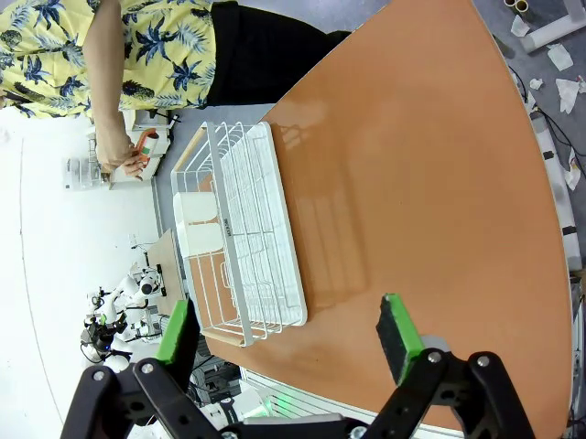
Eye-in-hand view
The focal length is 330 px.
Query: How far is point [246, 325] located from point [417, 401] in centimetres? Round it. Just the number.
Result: 50
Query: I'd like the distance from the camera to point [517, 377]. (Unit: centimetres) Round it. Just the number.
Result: 29
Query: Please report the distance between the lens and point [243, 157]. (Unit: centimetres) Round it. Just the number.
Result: 78
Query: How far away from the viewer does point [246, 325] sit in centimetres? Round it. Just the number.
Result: 55
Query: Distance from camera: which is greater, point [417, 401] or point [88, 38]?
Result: point [88, 38]
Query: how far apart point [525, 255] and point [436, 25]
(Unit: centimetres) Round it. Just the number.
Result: 30
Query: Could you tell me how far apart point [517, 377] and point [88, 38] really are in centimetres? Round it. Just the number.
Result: 87
